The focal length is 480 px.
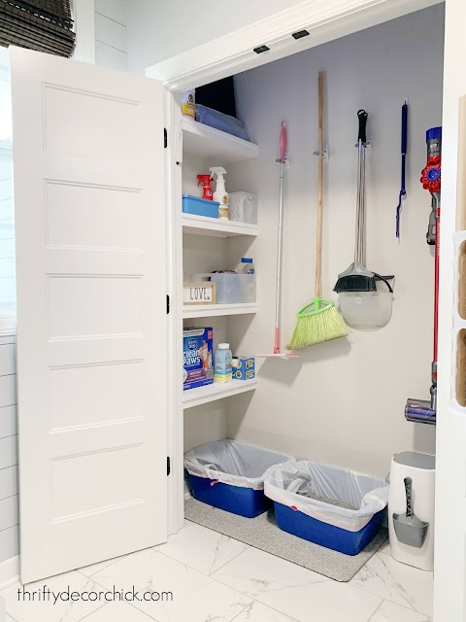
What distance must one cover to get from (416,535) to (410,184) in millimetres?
1470

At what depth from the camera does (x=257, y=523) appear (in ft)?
7.44

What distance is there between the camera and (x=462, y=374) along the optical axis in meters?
1.19

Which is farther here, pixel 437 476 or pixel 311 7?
pixel 311 7

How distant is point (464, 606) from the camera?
1.18 metres

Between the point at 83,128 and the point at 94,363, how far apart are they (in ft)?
3.00

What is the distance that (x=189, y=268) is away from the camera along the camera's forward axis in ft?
8.59

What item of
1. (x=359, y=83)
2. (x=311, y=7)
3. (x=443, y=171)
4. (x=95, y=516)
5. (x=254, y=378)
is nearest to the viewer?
(x=443, y=171)

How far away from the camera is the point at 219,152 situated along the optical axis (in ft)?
8.52

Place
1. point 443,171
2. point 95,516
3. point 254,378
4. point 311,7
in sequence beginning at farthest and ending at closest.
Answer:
point 254,378, point 95,516, point 311,7, point 443,171

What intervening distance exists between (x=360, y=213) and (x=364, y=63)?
70cm

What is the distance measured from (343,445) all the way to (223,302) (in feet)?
3.13

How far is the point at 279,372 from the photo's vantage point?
8.68ft

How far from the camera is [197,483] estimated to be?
249 centimetres

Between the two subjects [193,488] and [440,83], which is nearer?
[440,83]

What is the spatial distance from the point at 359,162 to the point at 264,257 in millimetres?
712

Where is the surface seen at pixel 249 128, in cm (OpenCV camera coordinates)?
(9, -102, 269)

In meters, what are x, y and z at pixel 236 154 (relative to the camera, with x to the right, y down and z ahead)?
(0.02, -0.85, 2.62)

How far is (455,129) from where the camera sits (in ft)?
3.89

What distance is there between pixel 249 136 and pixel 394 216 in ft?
3.17

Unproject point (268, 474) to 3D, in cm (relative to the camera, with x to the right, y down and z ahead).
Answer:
(17, 77, 227)

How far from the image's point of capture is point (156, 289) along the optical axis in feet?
6.71

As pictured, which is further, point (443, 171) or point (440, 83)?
point (440, 83)
